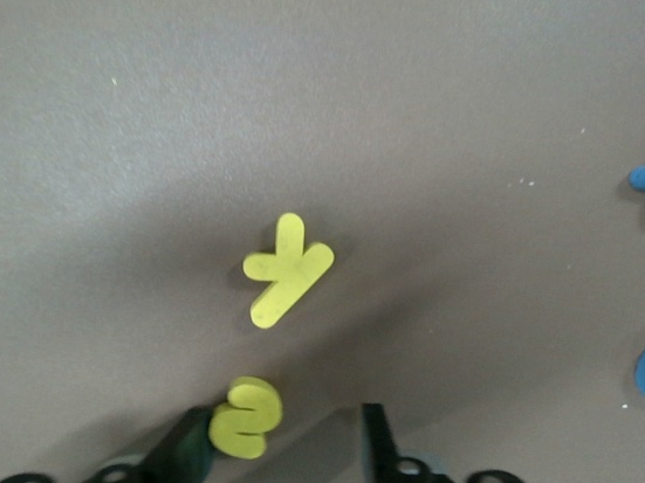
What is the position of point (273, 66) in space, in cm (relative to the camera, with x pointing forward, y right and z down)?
(14.6, -1.6, -5.6)

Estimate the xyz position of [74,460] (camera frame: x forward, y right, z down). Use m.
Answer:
(0.143, -0.081, 0.072)

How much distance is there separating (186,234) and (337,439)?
3.52 inches

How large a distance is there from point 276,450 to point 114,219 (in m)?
0.096

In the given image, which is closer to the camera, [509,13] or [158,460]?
[158,460]

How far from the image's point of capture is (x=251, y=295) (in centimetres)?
15.1

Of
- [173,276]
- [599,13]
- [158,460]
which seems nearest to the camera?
[158,460]

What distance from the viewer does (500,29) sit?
0.525 ft

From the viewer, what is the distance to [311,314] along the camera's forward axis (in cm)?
15.5

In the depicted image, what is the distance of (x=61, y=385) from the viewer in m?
0.141

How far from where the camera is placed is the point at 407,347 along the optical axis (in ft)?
0.533

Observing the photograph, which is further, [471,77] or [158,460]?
[471,77]

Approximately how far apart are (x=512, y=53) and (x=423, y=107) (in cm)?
3.8

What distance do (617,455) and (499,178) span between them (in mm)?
126

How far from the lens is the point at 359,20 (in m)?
0.150

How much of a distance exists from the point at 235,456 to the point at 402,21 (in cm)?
15.5

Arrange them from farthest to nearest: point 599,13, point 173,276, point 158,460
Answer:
point 599,13 > point 173,276 > point 158,460

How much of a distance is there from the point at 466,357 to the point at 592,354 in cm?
5.4

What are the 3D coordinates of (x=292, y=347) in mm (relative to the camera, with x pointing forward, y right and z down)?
(154, -10, 37)

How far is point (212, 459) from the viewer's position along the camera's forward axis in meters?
0.152

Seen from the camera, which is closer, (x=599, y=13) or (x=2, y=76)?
(x=2, y=76)

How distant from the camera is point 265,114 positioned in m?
0.147

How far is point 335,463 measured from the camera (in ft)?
0.527
